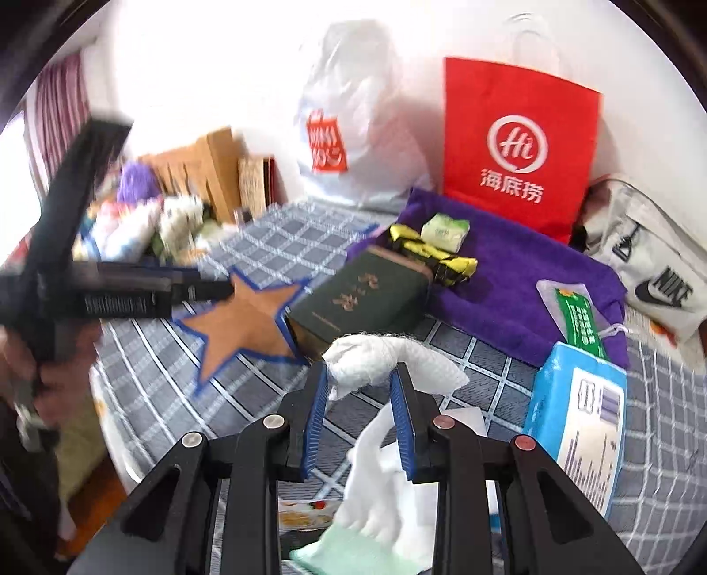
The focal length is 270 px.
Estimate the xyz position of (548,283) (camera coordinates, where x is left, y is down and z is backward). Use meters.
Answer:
(-0.246, -0.023, -0.292)

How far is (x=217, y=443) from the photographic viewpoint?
67mm

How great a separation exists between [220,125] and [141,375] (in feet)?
2.994

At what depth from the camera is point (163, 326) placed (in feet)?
0.955

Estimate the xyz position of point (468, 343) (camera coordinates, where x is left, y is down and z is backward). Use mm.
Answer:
(-110, 43, -256)

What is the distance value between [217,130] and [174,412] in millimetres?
831

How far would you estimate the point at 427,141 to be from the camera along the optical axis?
44.8 cm

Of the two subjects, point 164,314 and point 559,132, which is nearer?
point 164,314

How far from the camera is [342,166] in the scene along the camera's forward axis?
1.249 ft

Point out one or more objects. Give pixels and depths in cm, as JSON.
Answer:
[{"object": "checked blanket", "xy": [150, 371], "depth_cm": 24.6}, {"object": "white cloth", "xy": [369, 354], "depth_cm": 12.7}]

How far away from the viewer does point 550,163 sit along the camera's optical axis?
26.4 cm

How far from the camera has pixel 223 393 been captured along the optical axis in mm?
230

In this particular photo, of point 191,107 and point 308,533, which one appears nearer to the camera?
point 308,533

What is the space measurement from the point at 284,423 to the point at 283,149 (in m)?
0.792

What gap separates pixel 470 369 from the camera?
0.772ft

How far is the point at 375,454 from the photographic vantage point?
0.566 ft

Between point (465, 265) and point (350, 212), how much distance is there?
9.63 inches

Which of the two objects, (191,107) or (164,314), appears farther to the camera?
(191,107)
